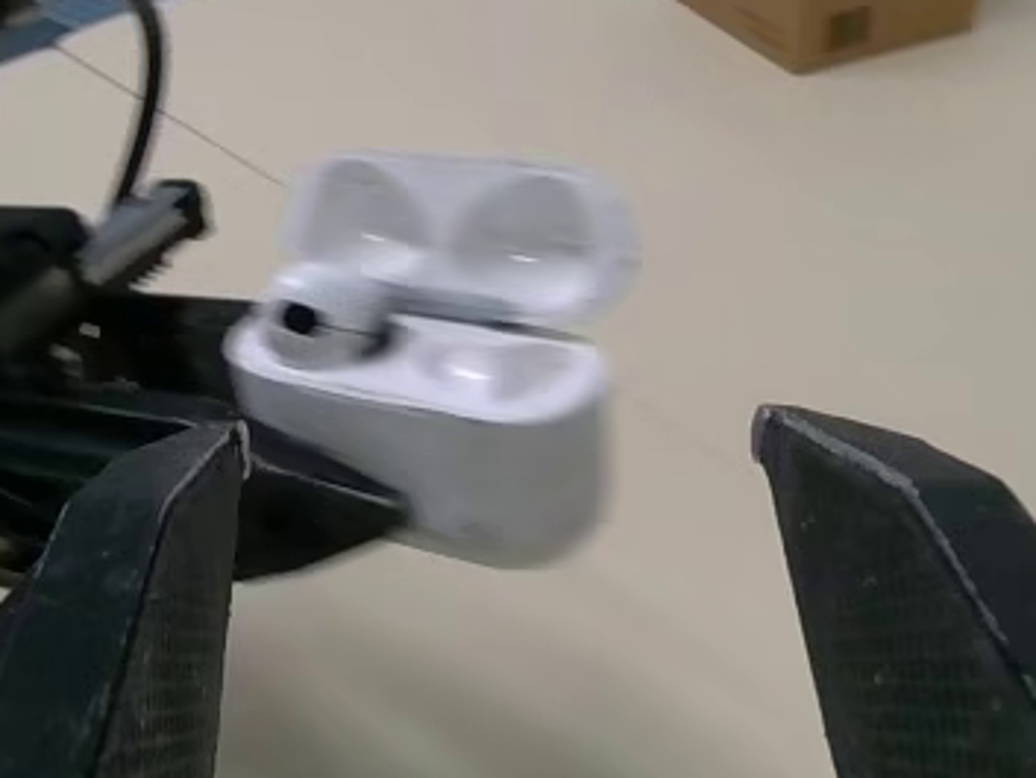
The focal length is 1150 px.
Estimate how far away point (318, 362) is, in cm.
15.4
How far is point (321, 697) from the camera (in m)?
0.297
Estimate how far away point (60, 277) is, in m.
0.197
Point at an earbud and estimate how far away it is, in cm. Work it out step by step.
Location: (327, 312)
Endpoints: (325, 265), (325, 365)
Span in the image = 365 - 265 = 100 px
Real span ≈ 1.4 cm
Depth = focal length × real span / span in the image = 1150 × 1.4 / 100 = 16.1 cm
